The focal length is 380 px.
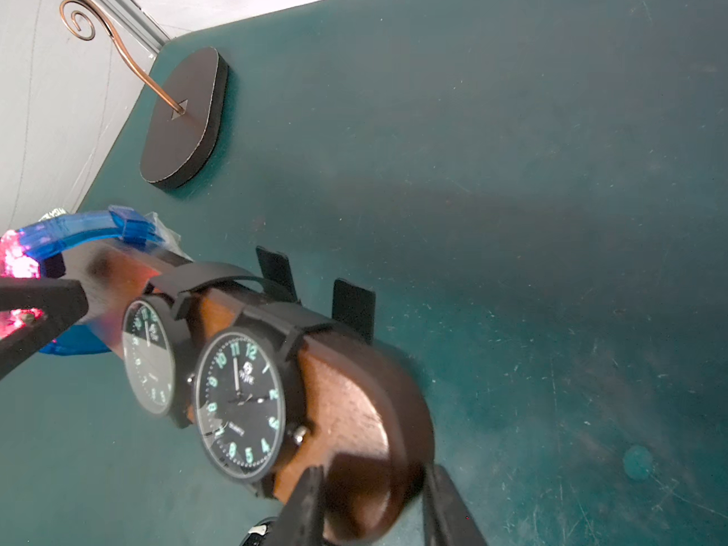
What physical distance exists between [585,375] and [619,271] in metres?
0.061

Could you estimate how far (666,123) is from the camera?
238 millimetres

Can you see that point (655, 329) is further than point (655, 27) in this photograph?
No

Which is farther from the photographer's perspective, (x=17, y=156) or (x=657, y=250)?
(x=17, y=156)

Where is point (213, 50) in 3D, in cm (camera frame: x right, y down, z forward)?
(-21.5, -29.7, 54.1)

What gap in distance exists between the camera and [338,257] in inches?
12.70

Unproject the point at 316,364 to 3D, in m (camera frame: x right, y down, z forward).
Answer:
(-0.012, 0.022, 0.100)

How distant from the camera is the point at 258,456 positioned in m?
0.103

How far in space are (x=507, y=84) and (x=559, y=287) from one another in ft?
0.558

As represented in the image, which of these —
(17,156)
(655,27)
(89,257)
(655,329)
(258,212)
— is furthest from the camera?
(17,156)

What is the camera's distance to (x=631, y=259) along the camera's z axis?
219 millimetres

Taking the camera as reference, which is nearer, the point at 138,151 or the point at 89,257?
the point at 89,257

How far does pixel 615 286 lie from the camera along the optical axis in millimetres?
218

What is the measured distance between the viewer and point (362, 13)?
444mm

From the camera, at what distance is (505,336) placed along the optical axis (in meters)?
0.236

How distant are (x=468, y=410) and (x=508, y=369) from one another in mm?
34

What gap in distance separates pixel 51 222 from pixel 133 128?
0.566 meters

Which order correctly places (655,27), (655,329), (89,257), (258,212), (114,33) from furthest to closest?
(114,33)
(258,212)
(655,27)
(655,329)
(89,257)

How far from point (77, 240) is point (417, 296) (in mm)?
200

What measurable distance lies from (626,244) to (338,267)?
20.1 centimetres

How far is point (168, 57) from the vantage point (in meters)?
0.662

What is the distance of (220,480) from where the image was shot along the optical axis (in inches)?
11.56

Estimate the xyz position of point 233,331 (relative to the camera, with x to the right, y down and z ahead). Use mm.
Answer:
(-37, 15, 108)
